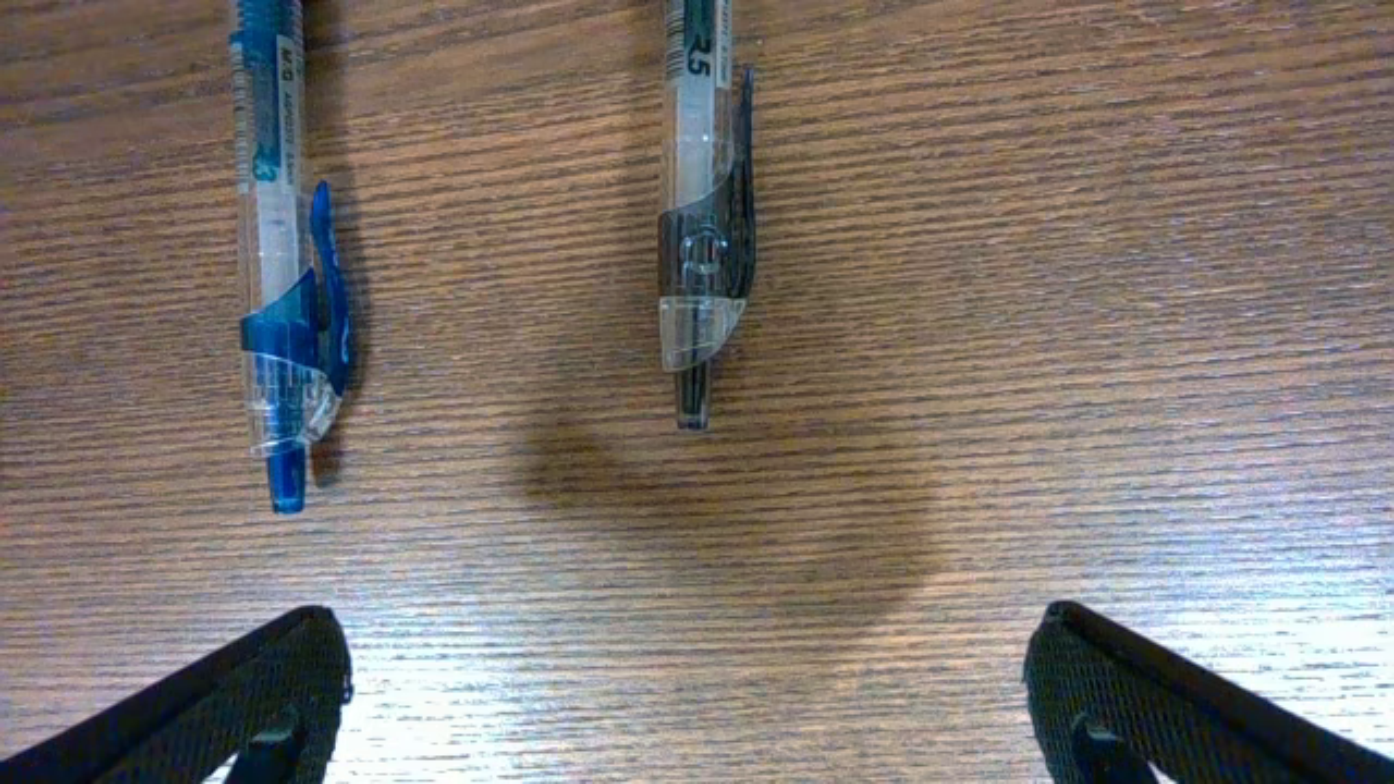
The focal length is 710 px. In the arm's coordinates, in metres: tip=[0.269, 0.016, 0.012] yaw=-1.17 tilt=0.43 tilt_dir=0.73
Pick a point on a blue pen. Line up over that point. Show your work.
Blue pen: pixel (297, 349)
Going straight down, the gripper lands at: (715, 590)
Offset right in the picture ~ -0.068 m
Offset up in the picture ~ 0.039 m
Picture right, in the arm's axes = (cos(yaw), sin(yaw)) = (cos(-1.17), sin(-1.17)) = (0.390, -0.921)
Picture up, in the arm's axes = (-sin(yaw), cos(yaw)) = (0.921, 0.390)
Move = offset right * picture right + offset up * picture up = -0.068 * (0.390, -0.921) + 0.039 * (0.921, 0.390) = (0.009, 0.078) m
Target = tip + move = (0.269, 0.016) + (0.009, 0.078) = (0.278, 0.094) m
Length of the move = sqrt(0.009**2 + 0.078**2) = 0.079 m
Lined up to begin with (within 0.02 m)? 0.079 >= 0.02, so no
